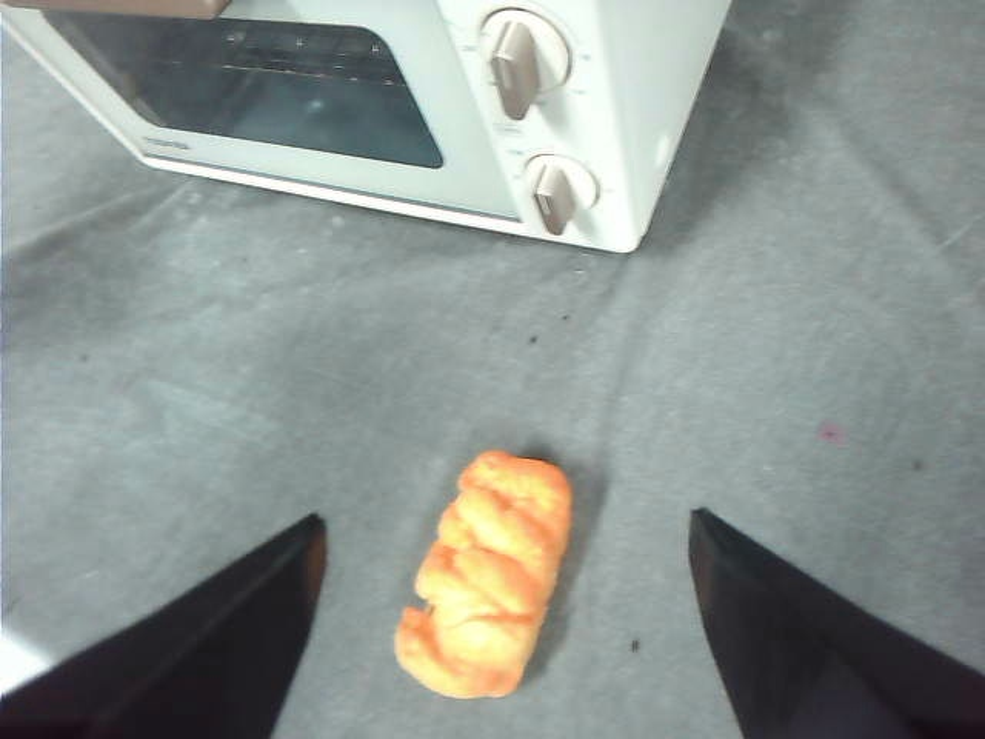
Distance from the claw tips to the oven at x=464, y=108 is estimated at 24 centimeters.
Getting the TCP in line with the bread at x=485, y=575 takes 1 centimeter to the left and 12 centimeters down.
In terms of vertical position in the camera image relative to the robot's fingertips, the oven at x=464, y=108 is further up.
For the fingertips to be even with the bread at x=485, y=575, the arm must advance 14 centimeters.
